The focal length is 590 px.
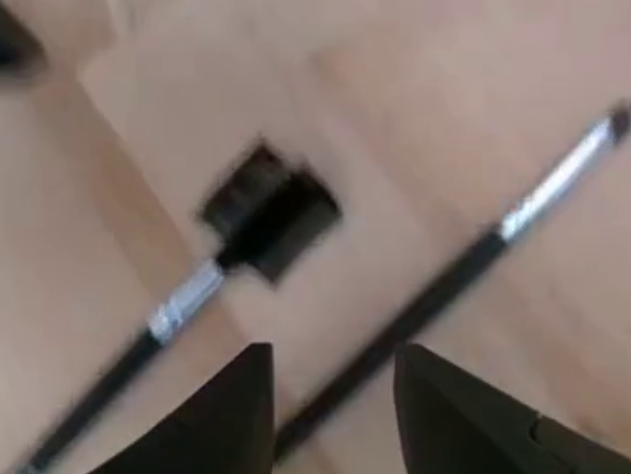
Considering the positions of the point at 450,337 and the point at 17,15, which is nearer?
the point at 450,337

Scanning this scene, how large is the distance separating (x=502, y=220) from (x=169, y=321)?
0.241 feet

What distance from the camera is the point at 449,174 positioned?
12.7 centimetres

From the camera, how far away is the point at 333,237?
0.127 m

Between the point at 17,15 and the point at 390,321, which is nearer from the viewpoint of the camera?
the point at 390,321

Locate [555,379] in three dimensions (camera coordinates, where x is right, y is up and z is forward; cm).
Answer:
(4.7, -2.8, 11.8)

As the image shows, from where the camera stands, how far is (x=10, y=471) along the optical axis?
0.126 m

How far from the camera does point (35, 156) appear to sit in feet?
0.451

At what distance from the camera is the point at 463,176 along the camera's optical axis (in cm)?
12.7

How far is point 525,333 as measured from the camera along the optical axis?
120mm

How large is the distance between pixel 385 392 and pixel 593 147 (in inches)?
2.59

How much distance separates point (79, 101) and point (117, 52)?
1.5 cm

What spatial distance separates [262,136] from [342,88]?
20mm

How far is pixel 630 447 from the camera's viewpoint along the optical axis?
115 mm

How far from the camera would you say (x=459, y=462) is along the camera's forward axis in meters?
0.075

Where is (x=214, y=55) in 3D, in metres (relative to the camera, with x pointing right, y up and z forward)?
(-0.023, 0.041, 0.136)

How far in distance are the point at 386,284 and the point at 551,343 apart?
34mm

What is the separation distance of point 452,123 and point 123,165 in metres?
0.074

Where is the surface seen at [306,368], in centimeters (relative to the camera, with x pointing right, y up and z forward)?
(-0.2, -2.8, 12.3)

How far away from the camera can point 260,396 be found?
0.274 feet
